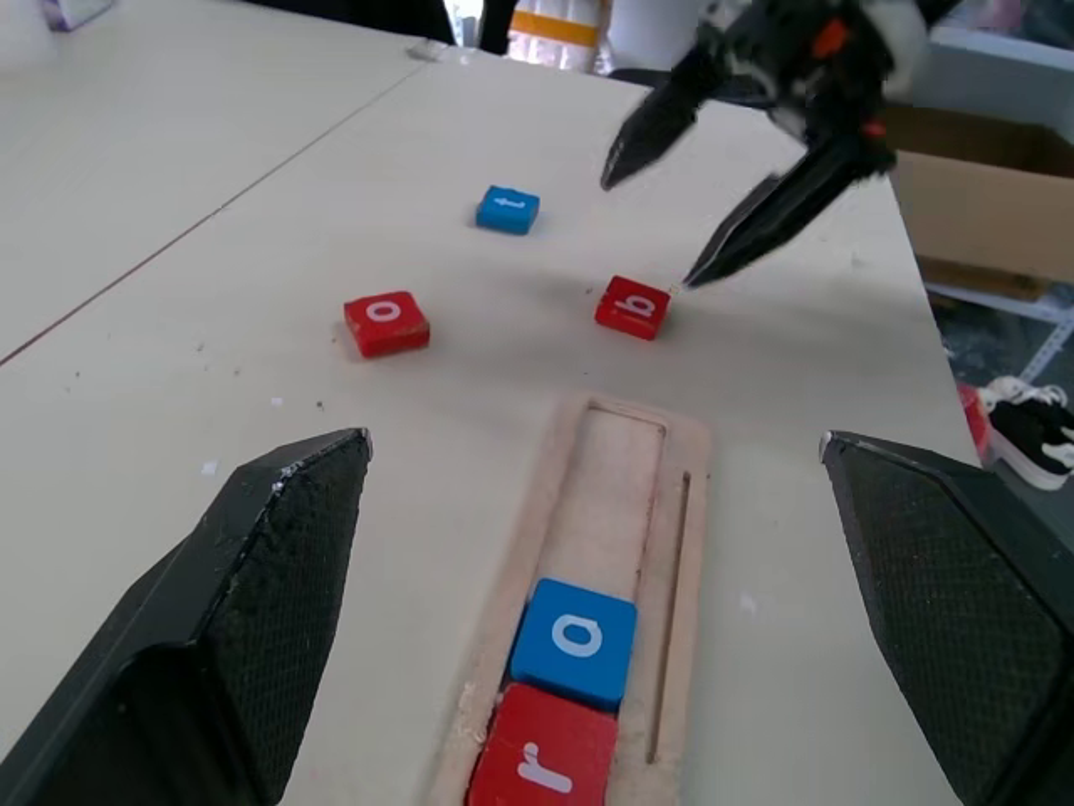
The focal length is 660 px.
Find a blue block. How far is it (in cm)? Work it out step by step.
Pixel: (576, 637)
Edge pixels: (522, 628), (628, 659)
Size in the image = √((628 − 522)² + (659 − 628)²) = 110 px
True size ≈ 3.0 cm
Depth = focal length × true size / size in the image = 660 × 3.0 / 110 = 18.0 cm
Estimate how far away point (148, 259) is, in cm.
29.2
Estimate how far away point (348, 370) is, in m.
0.261
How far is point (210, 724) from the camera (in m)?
0.061
